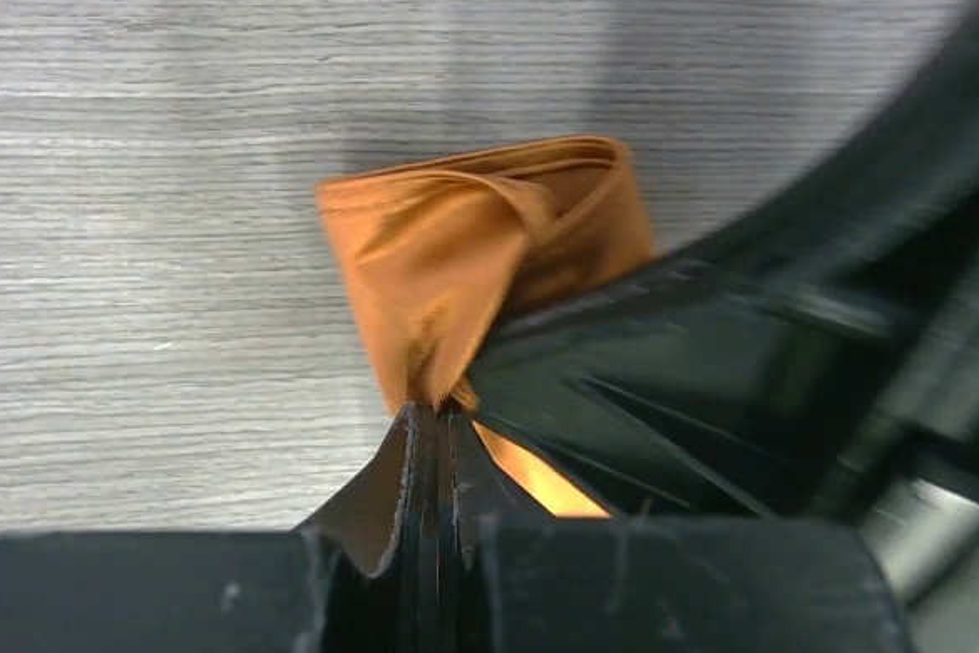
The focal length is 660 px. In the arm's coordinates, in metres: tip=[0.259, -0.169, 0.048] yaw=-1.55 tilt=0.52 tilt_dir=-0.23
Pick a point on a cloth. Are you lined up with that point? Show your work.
Cloth: at (451, 245)
Spot straight below the gripper: (418, 360)
Offset right in the picture: about 0.005 m
Offset up in the picture: about 0.038 m
Picture right, in the arm's axes = (cos(yaw), sin(yaw)) = (cos(-1.55), sin(-1.55)) = (0.021, -1.000)
Picture up, in the arm's axes = (-sin(yaw), cos(yaw)) = (1.000, 0.021)
Move = offset right * picture right + offset up * picture up = 0.005 * (0.021, -1.000) + 0.038 * (1.000, 0.021) = (0.038, -0.004) m
New position = tip + move = (0.259, -0.169) + (0.038, -0.004) = (0.297, -0.173) m
Length of the move = sqrt(0.038^2 + (-0.004)^2) = 0.038 m
Lined up (within 0.02 m)? 0.038 >= 0.02, so no
